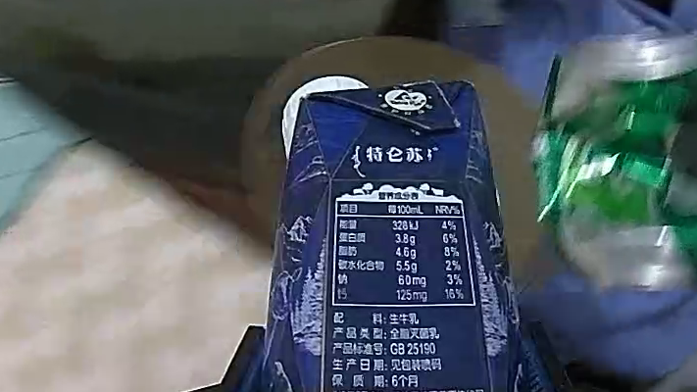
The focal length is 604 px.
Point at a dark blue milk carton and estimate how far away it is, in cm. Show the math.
Position in the image: (401, 353)
Edges: (263, 364), (537, 364)
Size in pixels = 537 - 263 = 274 px
Actual size ≈ 4.9 cm
Distance = focal length * actual size / size in pixels = 604 * 4.9 / 274 = 10.8 cm
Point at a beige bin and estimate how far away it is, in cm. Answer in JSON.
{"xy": [510, 87], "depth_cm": 42.7}
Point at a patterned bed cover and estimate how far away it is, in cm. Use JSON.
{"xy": [19, 324], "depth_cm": 22.5}
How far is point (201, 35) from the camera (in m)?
0.394
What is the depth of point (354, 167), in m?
0.125
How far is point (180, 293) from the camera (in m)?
0.257
